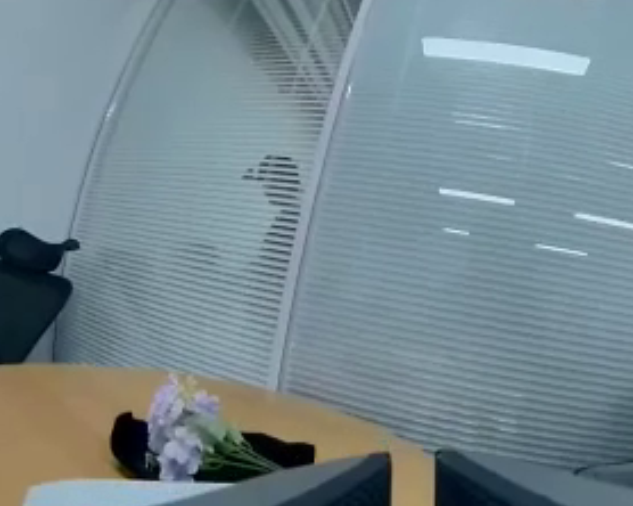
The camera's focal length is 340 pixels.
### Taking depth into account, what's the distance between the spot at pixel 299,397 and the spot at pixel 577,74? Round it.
119 centimeters

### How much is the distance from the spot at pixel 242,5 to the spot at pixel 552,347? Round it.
162 centimeters

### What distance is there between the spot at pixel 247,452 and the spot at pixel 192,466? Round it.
9 centimeters

